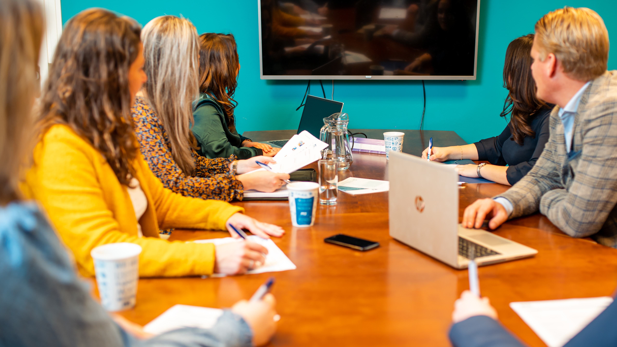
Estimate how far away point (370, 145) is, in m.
2.689
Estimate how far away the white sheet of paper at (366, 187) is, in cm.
189.7
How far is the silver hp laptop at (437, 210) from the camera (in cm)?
121.2
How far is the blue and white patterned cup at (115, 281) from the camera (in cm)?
94.4
